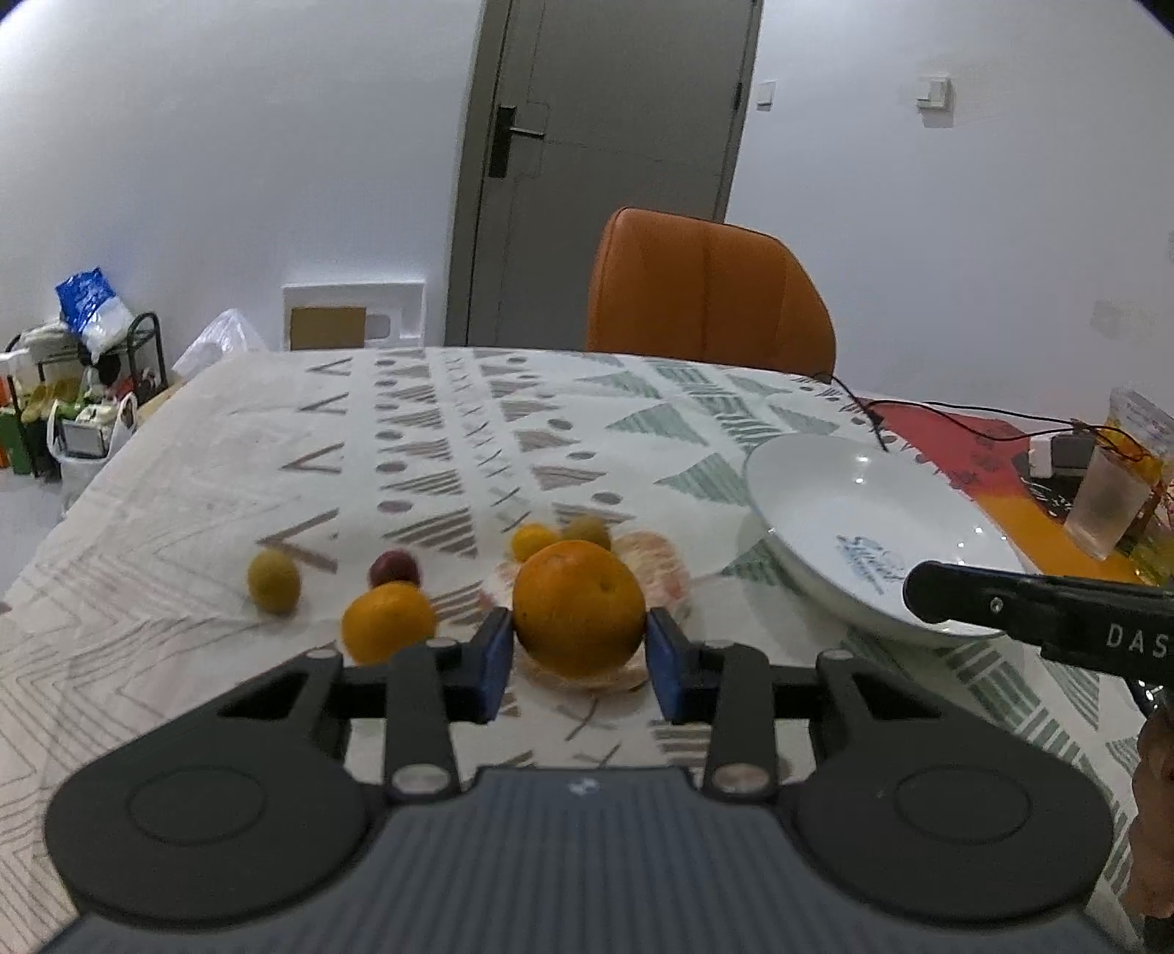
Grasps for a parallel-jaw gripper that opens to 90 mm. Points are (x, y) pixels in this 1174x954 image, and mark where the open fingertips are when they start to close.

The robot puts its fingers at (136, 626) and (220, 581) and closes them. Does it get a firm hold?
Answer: No

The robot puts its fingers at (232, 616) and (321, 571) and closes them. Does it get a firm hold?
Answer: Yes

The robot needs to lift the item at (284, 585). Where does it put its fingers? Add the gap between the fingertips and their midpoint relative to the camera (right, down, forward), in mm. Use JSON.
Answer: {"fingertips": [[229, 602], [323, 577]], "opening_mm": 48, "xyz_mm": [-139, 45, 217]}

